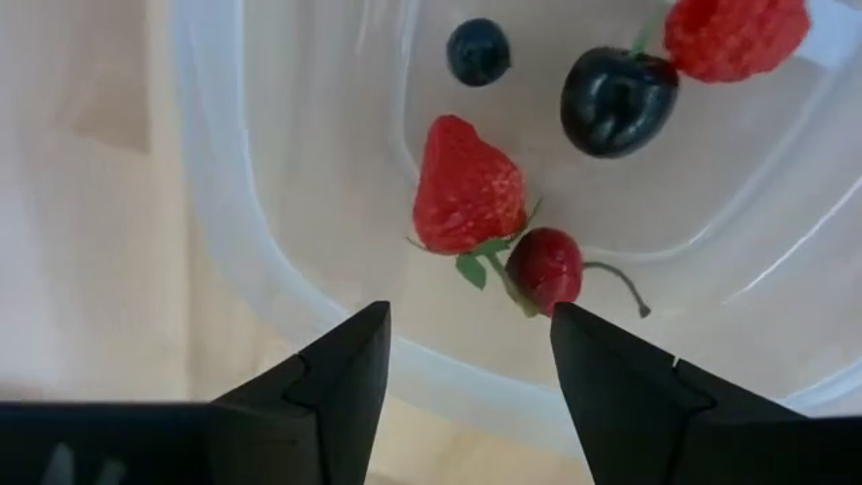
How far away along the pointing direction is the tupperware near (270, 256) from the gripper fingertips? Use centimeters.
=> 5.2 cm.
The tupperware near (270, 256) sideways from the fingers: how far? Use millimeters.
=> 71 mm to the left.
